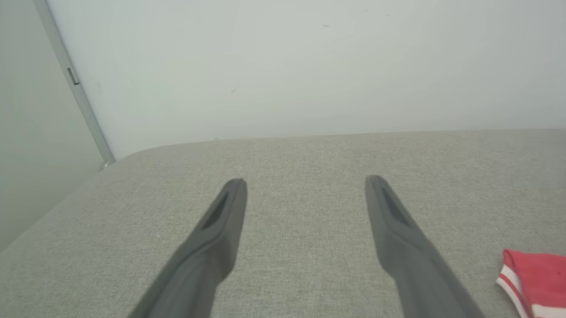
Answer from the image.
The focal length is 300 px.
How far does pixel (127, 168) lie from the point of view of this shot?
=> 19.9in
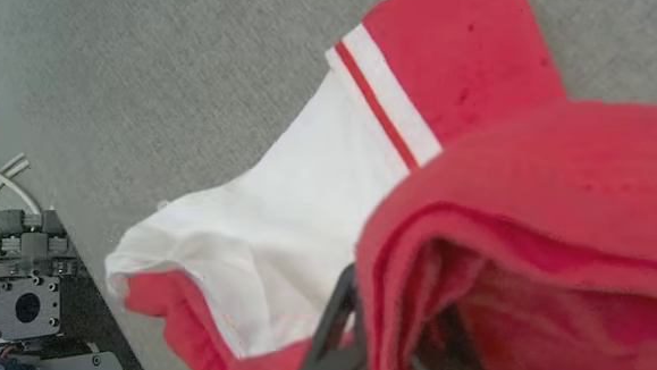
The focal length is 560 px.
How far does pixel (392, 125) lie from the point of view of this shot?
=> 7.4in
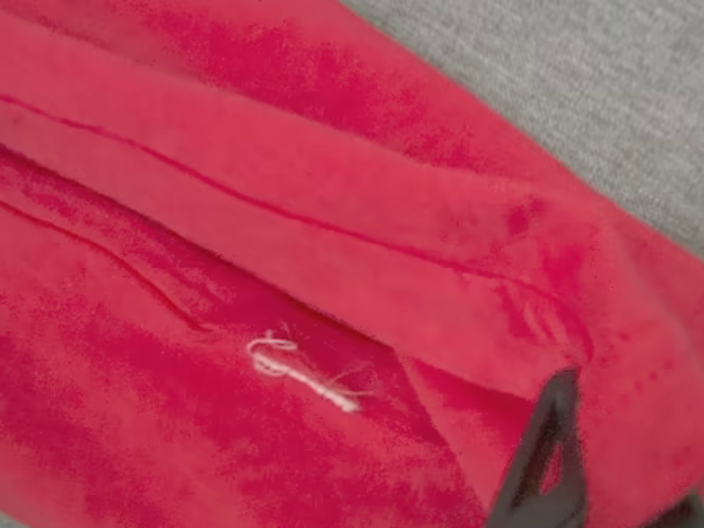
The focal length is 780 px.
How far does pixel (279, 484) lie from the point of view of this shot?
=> 6.9in
